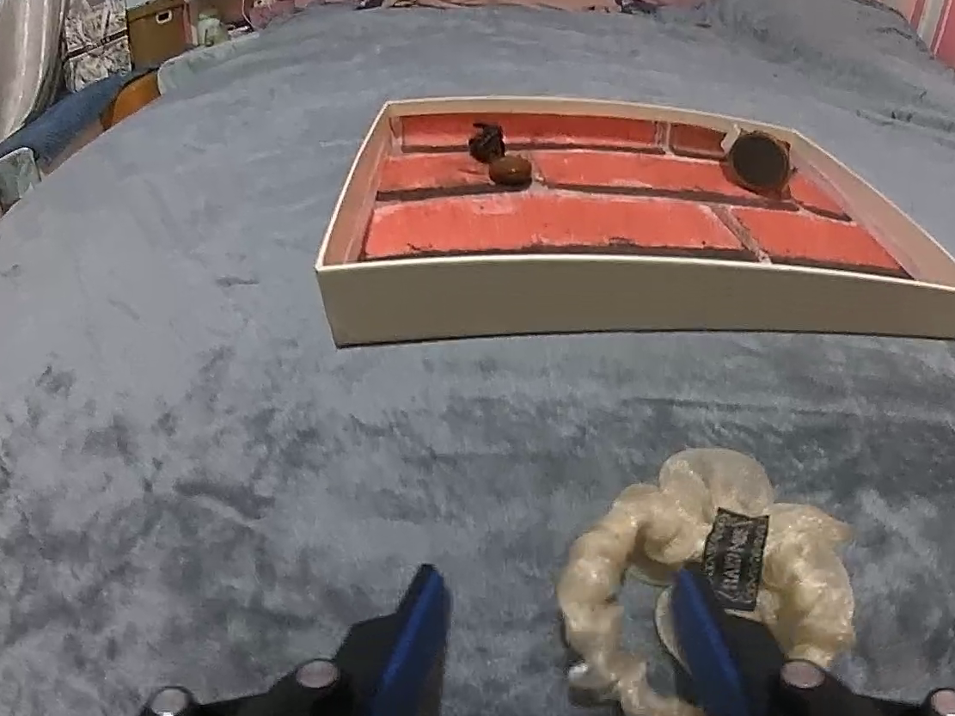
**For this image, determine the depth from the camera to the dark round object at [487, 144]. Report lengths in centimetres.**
30.6 cm

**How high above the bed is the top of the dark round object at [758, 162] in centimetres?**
3.2 cm

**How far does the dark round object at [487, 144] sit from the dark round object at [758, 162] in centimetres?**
18.3 cm

